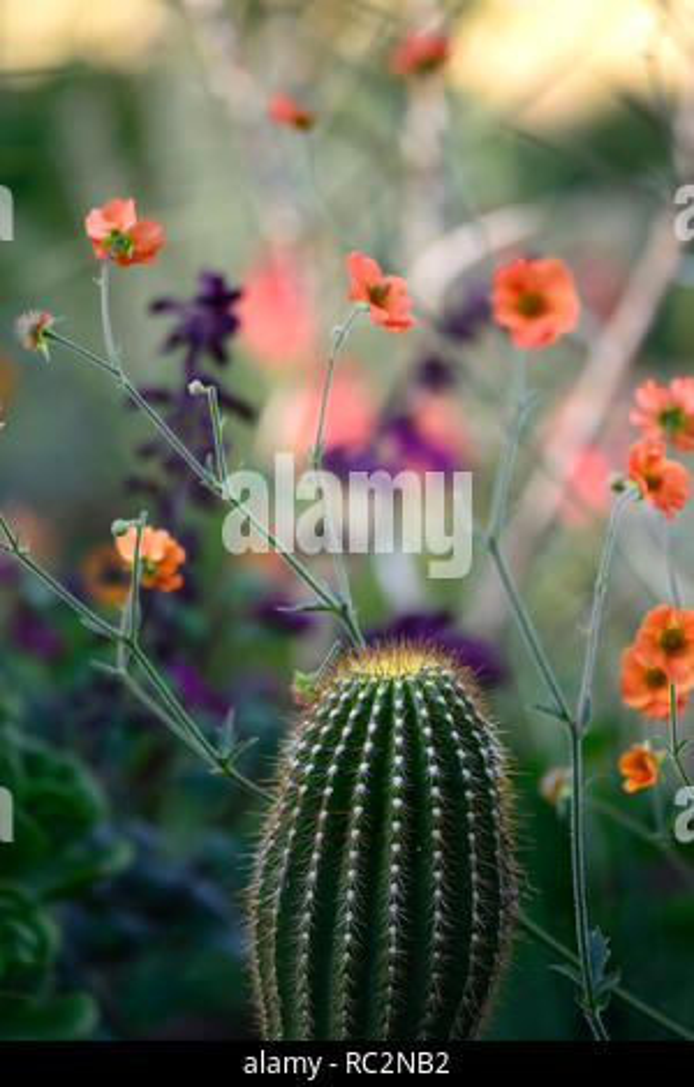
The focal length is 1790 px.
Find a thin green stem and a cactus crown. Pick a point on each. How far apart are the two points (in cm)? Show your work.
Thin green stem: pixel (318, 468), depth ≈ 101.2 cm
Cactus crown: pixel (382, 856), depth ≈ 97.3 cm
Offset across the image ≈ 21.6 cm
Depth offset = 101.2 − 97.3 = 3.9 cm
Distance = √(offset across the image² + depth offset²) = √(21.6² + 3.9²) = 21.9 cm
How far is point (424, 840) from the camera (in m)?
0.971
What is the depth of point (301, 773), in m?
0.992
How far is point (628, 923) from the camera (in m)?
1.243
